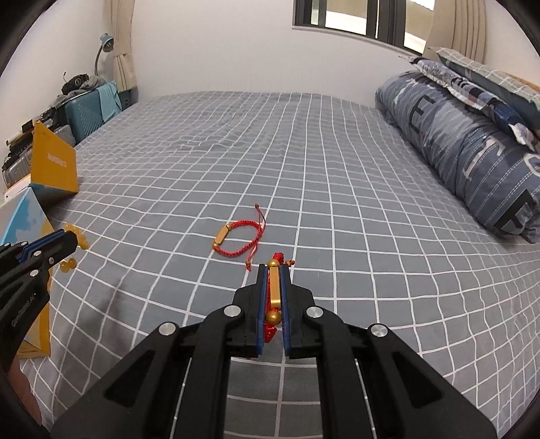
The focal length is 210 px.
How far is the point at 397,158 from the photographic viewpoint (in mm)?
563

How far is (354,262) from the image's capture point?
9.77 inches

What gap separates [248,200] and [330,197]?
14.6cm

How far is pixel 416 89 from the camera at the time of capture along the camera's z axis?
0.543 m

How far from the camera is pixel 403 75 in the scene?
66.1cm

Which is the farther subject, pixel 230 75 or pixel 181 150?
pixel 230 75

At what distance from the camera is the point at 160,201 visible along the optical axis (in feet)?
1.077

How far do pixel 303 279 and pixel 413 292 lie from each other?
0.145 meters

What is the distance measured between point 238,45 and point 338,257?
1.095 meters

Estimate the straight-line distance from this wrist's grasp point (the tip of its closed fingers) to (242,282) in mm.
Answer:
102

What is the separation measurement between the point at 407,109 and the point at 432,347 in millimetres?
782

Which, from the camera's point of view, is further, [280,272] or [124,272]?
[124,272]

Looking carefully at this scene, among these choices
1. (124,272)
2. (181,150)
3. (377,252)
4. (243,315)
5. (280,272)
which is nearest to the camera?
(243,315)

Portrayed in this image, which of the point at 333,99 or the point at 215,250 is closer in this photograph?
the point at 215,250

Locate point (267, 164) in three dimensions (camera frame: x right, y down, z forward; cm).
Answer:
(-1.9, -12.4, 45.7)

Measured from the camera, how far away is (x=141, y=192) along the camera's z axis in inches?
13.60

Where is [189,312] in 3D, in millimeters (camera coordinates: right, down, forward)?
(-87, 94, 182)

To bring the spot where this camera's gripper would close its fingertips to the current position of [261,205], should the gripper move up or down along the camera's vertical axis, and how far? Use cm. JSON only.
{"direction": "up", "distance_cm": 5.9}

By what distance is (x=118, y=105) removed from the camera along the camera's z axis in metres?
0.842

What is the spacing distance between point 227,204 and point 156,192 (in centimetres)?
15.3

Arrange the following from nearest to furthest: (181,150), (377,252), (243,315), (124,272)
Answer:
(243,315), (124,272), (377,252), (181,150)

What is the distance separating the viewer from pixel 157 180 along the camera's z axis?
1.258 feet

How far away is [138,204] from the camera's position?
12.44 inches

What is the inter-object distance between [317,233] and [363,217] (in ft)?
0.320

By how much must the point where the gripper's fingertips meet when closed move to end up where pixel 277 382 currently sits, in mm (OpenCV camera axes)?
(1, 105, 11)

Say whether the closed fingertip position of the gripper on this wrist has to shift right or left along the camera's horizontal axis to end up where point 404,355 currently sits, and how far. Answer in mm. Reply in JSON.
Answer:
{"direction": "right", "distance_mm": 39}

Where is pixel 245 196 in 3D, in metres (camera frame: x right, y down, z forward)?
(-0.051, -0.039, 0.349)
